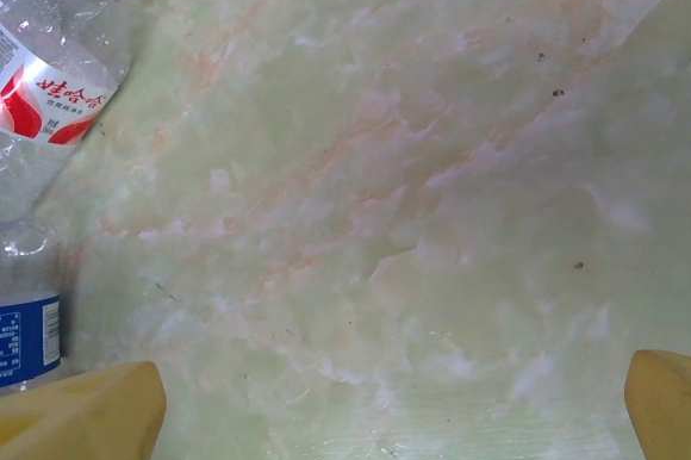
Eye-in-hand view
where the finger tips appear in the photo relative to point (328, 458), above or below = Above.
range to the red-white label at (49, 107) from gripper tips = 271 mm.
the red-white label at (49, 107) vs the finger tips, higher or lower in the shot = Higher.
